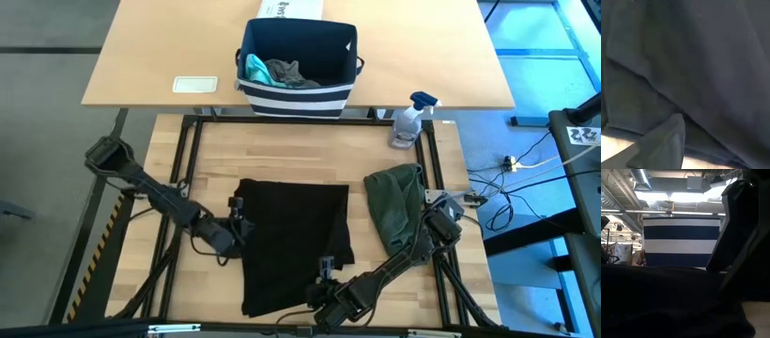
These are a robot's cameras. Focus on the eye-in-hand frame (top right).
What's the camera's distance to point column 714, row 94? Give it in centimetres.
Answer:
Approximately 11.6 centimetres
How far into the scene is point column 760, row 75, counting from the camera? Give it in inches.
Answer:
Approximately 4.7 inches
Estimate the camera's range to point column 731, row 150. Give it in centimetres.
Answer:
Approximately 11.6 centimetres
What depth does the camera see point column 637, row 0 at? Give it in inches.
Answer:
Approximately 5.0 inches
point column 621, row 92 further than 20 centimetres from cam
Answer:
No
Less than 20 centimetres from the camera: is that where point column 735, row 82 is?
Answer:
Yes
